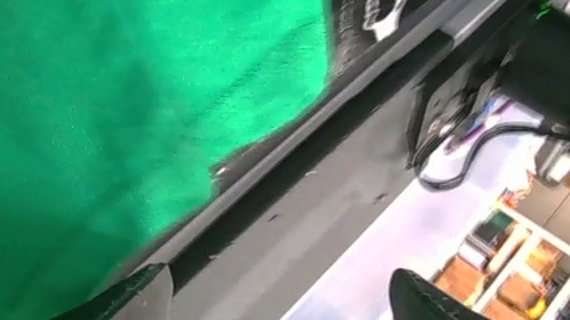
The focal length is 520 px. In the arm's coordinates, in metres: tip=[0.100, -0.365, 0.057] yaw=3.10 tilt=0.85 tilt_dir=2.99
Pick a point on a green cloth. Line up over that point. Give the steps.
Green cloth: pixel (72, 44)
Spot straight below the gripper: (171, 190)
Error right in the picture ≈ -0.014 m
Error up in the picture ≈ 0.063 m
Picture right, in the arm's axes = (cos(yaw), sin(yaw)) = (cos(3.10), sin(3.10)) = (-0.999, 0.042)
Picture up, in the arm's axes = (-sin(yaw), cos(yaw)) = (-0.042, -0.999)
Move = error right * picture right + error up * picture up = -0.014 * (-0.999, 0.042) + 0.063 * (-0.042, -0.999) = (0.011, -0.064) m
Goal = tip + move = (0.100, -0.365) + (0.011, -0.064) = (0.111, -0.429) m
Length of the move = sqrt(0.011^2 + (-0.064)^2) = 0.065 m
Lined up before moving (within 0.02 m)? 0.065 >= 0.02, so no
